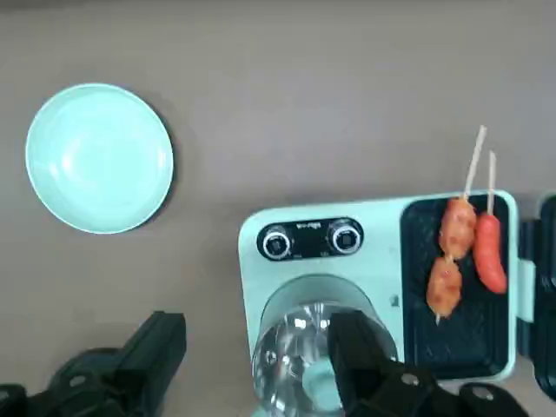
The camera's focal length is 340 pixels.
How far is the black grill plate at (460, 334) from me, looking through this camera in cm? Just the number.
44.3
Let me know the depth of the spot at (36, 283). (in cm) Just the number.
49.2
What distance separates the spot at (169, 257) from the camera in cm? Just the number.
48.6
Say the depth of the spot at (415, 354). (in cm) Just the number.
44.7
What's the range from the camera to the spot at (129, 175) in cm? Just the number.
46.3
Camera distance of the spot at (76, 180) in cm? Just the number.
46.4
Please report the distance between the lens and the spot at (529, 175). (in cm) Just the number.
46.3
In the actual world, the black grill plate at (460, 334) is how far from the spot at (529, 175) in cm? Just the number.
24.1
